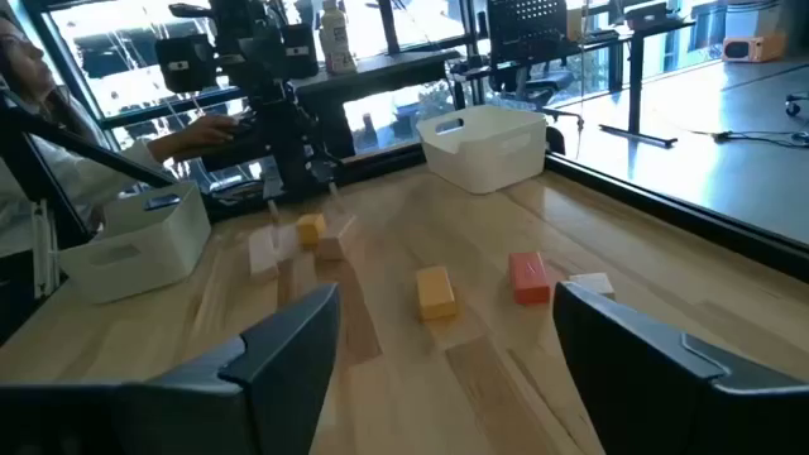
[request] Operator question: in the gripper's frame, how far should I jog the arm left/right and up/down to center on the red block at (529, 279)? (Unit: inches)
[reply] Move the gripper 3.6 inches right and 4.4 inches down.
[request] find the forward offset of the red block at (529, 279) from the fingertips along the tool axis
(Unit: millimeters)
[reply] Looks like 224 millimeters.
